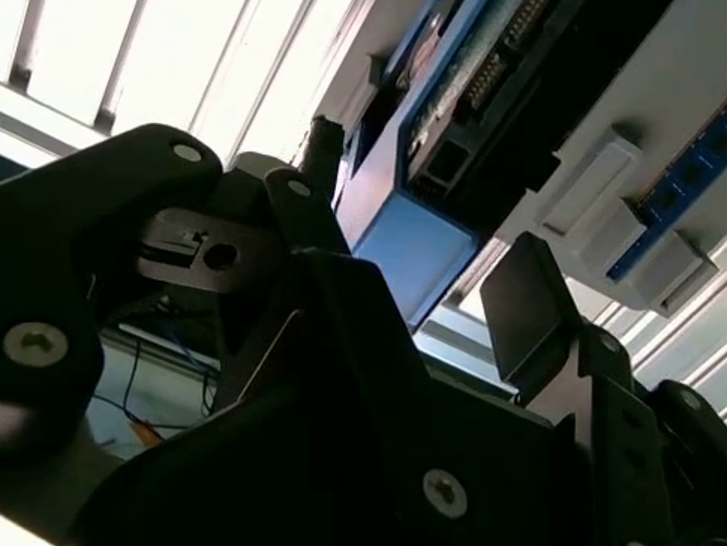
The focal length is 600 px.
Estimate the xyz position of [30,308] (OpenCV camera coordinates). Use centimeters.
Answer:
(-3.8, 0.4, 6.9)

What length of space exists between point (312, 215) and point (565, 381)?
0.057m

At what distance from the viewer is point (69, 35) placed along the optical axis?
0.843ft

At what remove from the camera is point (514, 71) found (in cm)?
10.8

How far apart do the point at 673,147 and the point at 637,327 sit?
0.368 ft

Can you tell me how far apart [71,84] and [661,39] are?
0.261 meters

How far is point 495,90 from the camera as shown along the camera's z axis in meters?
0.110

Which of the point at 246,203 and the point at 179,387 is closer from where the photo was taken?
the point at 246,203

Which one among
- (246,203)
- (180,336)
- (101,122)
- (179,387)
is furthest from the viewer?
(179,387)

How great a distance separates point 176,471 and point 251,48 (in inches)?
9.00

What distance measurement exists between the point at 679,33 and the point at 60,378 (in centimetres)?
26.4

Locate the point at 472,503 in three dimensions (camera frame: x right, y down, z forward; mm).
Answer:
(12, 26, 67)

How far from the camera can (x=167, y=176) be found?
0.322 ft

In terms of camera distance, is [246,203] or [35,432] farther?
[246,203]

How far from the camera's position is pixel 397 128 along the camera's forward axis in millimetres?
149

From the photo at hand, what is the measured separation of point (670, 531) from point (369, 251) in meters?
0.074

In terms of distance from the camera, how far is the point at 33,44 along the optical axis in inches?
10.28

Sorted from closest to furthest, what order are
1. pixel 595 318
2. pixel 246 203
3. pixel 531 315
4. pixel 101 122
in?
pixel 246 203
pixel 531 315
pixel 101 122
pixel 595 318

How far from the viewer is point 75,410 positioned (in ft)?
0.220

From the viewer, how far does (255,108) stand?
27.2cm

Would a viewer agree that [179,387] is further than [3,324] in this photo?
Yes

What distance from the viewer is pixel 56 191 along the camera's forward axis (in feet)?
0.281

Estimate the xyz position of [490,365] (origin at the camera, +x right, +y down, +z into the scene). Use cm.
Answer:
(7.5, 5.4, 35.2)
